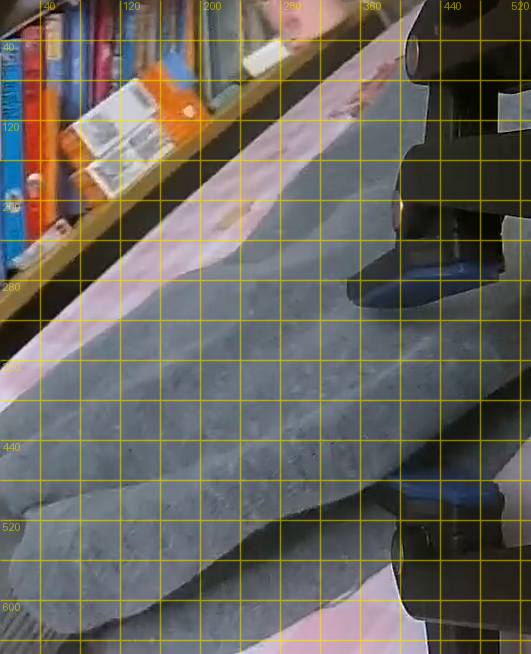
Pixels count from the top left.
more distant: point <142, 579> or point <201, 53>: Point <201, 53>.
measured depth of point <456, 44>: 84 mm.
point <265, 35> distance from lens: 785 mm.
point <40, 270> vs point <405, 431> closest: Point <405, 431>.
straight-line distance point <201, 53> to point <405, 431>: 710 mm.
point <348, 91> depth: 616 mm.
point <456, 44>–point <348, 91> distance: 563 mm.
